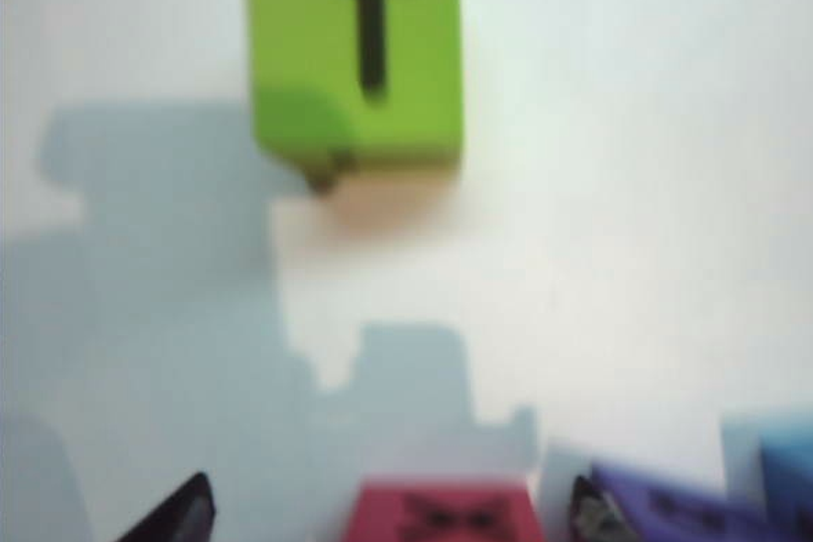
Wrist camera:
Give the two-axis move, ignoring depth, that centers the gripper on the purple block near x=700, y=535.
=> 0.071 m right, 0.058 m down
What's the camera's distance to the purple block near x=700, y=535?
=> approximately 0.156 m
